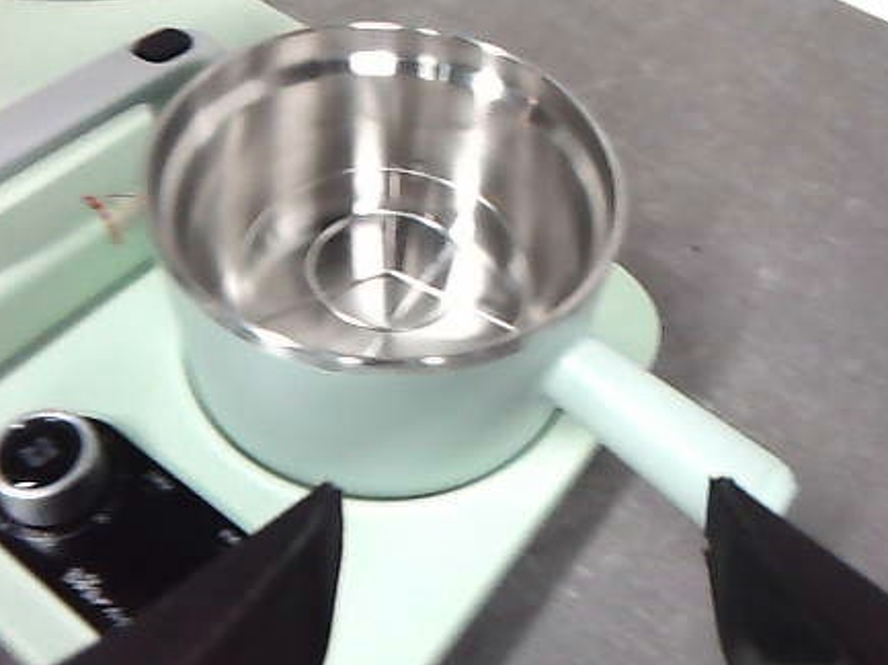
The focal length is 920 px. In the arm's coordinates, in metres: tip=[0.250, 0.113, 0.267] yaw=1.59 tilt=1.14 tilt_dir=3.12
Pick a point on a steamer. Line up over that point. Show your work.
Steamer: at (388, 243)
Spot straight below the gripper: below the image
Gap right in the image ~ -0.039 m
Gap up in the image ~ 0.185 m
Image right, in the arm's axes = (cos(yaw), sin(yaw)) = (cos(1.59), sin(1.59)) = (-0.019, 1.000)
Image up, in the arm's axes = (-sin(yaw), cos(yaw)) = (-1.000, -0.019)
Move = gap right * image right + gap up * image up = -0.039 * (-0.019, 1.000) + 0.185 * (-1.000, -0.019) = (-0.184, -0.043) m
Target = tip + move = (0.250, 0.113) + (-0.184, -0.043) = (0.066, 0.070) m
Length of the move = sqrt((-0.184)**2 + (-0.043)**2) = 0.189 m
Lined up before moving (within 0.02 m)? 0.189 >= 0.02, so no
